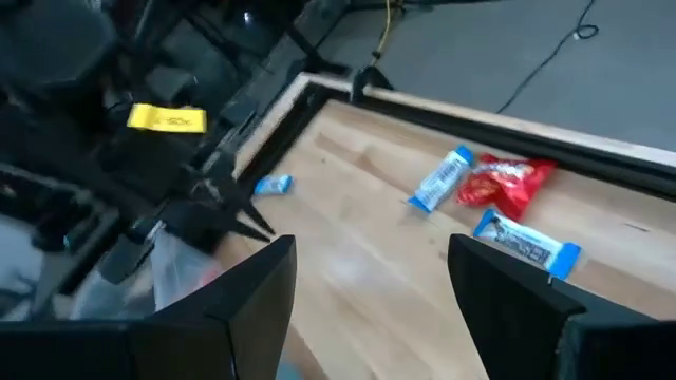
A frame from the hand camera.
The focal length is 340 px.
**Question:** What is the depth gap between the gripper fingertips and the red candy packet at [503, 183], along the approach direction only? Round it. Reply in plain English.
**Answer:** The approach depth from the fingertips to the red candy packet at [503, 183] is about 23 centimetres.

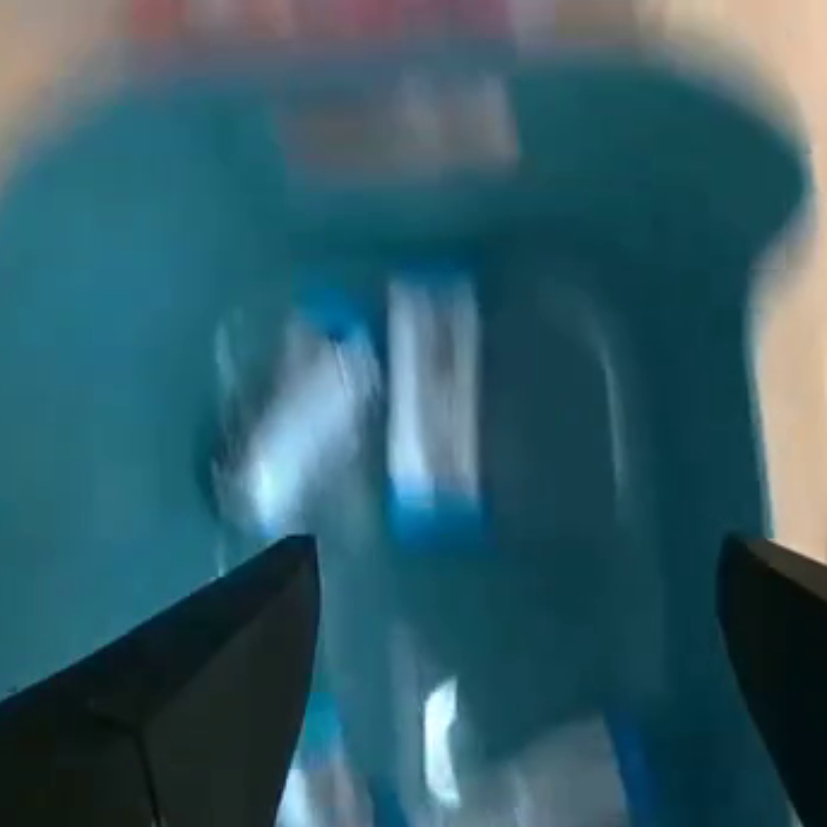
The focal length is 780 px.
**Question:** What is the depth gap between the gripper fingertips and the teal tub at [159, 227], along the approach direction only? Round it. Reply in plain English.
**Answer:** The approach depth from the fingertips to the teal tub at [159, 227] is about 12 centimetres.

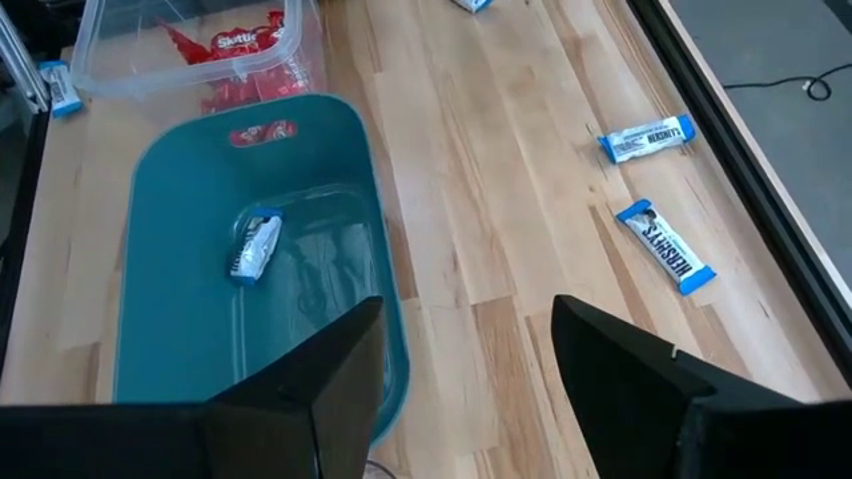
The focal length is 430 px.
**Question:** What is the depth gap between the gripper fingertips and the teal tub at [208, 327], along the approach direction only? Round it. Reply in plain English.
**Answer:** The approach depth from the fingertips to the teal tub at [208, 327] is about 23 centimetres.

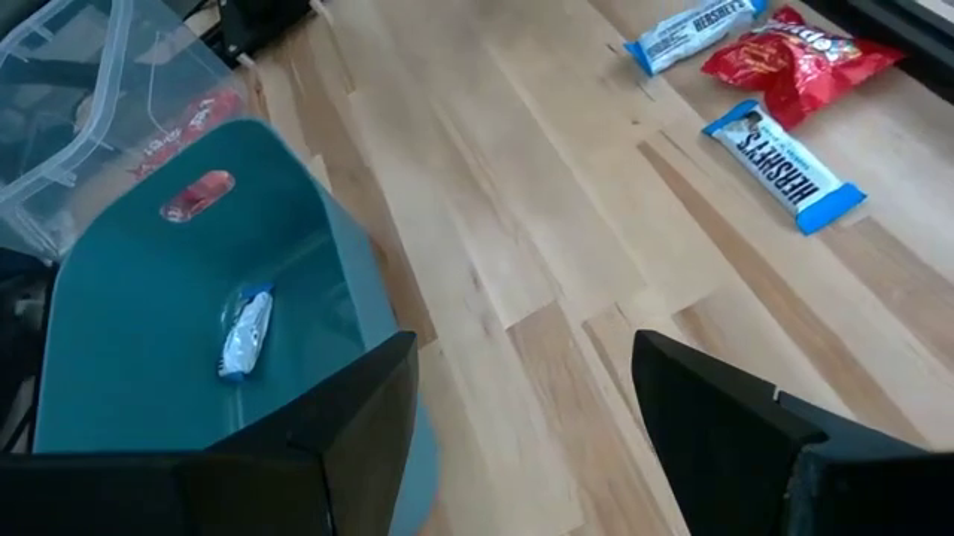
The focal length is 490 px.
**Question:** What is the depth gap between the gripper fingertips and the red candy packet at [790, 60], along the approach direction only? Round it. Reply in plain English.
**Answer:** The approach depth from the fingertips to the red candy packet at [790, 60] is about 21 centimetres.

